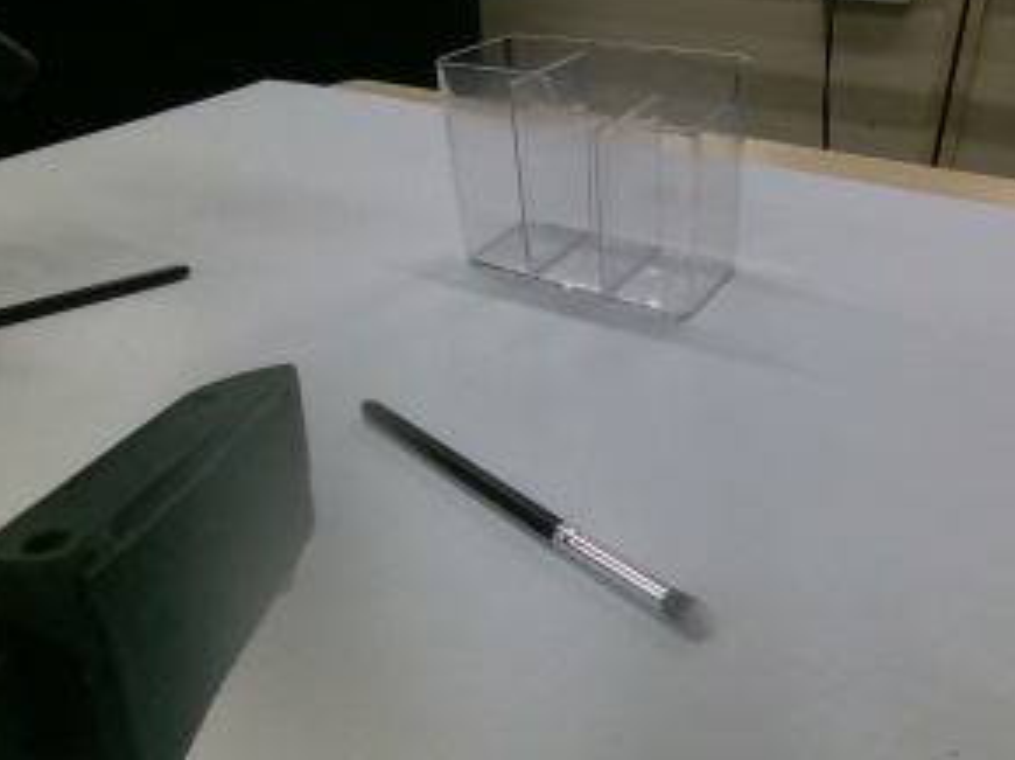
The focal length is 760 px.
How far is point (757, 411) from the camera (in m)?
0.280
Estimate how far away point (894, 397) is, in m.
0.283
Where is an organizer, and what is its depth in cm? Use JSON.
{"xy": [596, 127], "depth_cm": 30.5}
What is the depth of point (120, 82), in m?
0.926
